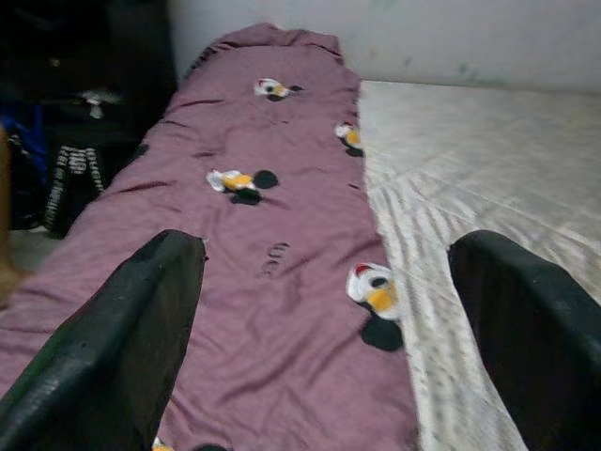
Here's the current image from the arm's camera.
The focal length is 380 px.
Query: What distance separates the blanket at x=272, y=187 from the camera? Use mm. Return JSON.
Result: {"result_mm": 715}
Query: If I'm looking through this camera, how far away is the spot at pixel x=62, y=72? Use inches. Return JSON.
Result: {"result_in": 39.8}
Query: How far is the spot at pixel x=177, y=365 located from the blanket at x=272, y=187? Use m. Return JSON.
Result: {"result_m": 0.638}
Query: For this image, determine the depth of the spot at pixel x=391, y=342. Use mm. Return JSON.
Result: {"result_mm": 460}
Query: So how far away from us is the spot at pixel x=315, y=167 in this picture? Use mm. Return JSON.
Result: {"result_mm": 775}
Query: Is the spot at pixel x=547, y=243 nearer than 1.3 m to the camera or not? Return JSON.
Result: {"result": true}
